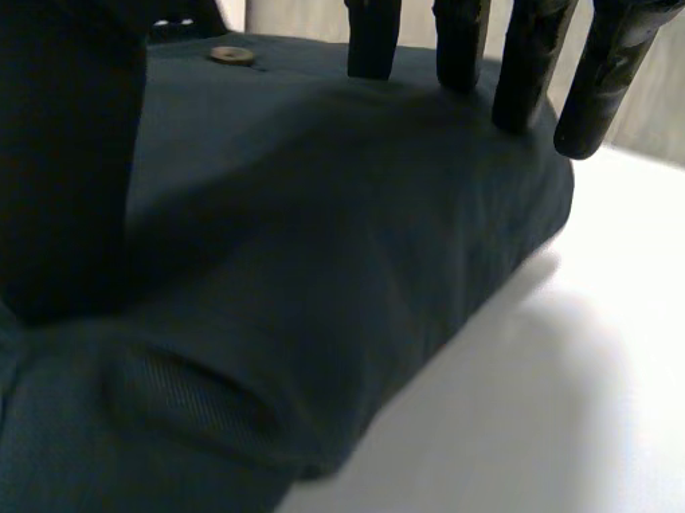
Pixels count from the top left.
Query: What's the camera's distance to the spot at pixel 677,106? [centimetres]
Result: 48.0 cm
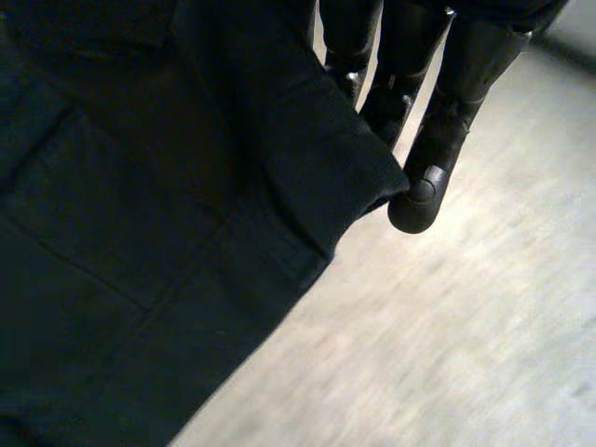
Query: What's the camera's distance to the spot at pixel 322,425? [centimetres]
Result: 48.3 cm
